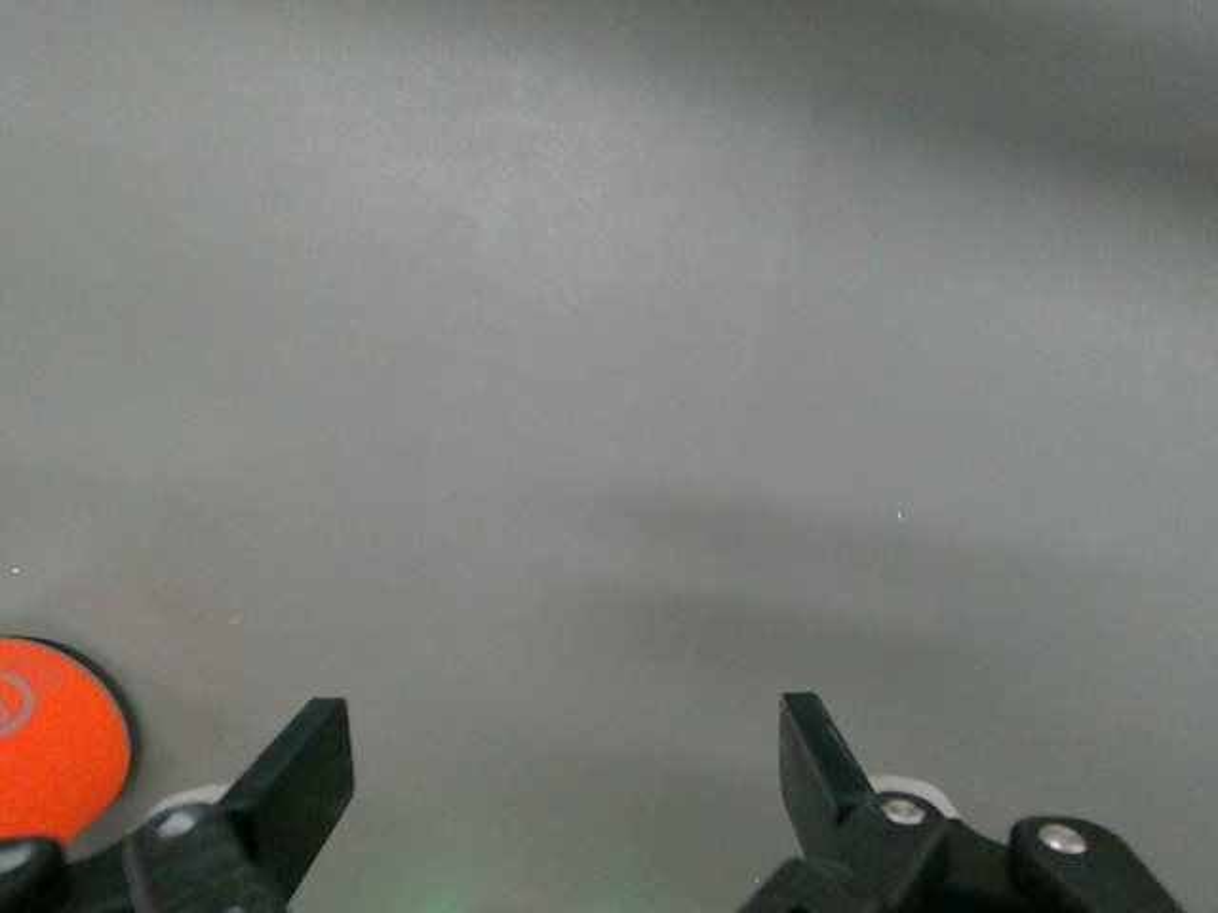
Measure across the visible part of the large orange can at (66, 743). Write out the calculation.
Actual size ≈ 14.5 cm
Edges: (66, 653), (66, 843)
Size in the image = 843 − 653 = 190 px
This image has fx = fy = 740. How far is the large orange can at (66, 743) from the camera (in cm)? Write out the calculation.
Distance = focal length × actual size ÷ size in the image = 740 × 14.5 ÷ 190 = 56.5 cm
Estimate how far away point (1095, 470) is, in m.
0.563
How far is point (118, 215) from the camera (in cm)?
54.6
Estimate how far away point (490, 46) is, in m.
0.514
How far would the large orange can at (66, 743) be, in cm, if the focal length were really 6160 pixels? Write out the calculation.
Distance = focal length × actual size ÷ size in the image = 6160 × 14.5 ÷ 190 = 470.1 cm
